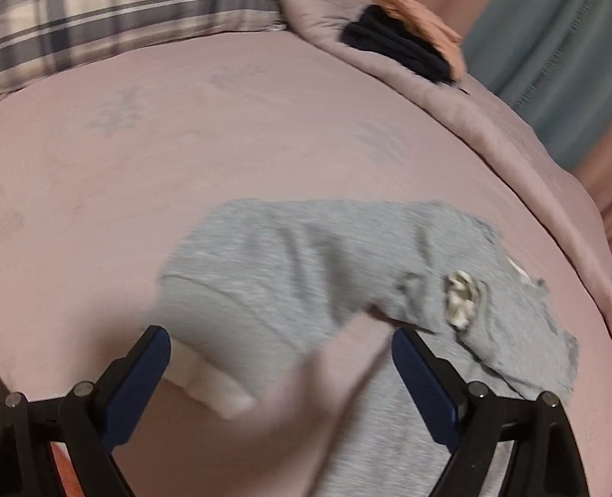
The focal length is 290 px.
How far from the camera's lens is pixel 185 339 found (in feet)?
0.458

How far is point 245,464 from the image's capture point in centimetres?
12.5

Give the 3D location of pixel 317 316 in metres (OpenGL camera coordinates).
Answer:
(0.008, -0.044, -0.183)

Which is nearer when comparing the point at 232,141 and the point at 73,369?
the point at 73,369

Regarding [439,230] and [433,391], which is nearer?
[433,391]

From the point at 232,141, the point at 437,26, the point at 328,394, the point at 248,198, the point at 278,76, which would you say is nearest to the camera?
the point at 328,394

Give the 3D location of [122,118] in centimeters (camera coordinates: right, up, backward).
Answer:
(-18.5, 13.5, -23.0)

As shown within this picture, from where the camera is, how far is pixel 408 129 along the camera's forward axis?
0.460m

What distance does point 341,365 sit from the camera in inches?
7.16

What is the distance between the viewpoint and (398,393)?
0.182 metres

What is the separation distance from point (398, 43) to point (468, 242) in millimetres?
483

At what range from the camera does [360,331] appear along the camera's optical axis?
0.665 ft

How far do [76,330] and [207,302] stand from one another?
0.279ft

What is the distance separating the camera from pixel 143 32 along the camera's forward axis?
300mm

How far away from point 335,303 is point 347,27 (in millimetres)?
643

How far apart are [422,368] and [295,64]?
53.2 centimetres

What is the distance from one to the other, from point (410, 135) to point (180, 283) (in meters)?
0.437

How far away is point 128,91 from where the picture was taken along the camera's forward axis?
0.843 ft

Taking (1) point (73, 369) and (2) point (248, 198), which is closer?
(1) point (73, 369)

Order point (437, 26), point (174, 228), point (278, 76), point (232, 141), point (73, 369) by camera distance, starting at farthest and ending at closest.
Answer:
1. point (437, 26)
2. point (278, 76)
3. point (232, 141)
4. point (174, 228)
5. point (73, 369)

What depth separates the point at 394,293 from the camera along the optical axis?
19.2 cm

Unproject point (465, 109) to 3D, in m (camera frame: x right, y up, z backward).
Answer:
(0.370, 0.314, -0.530)

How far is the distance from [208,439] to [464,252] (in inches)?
12.57
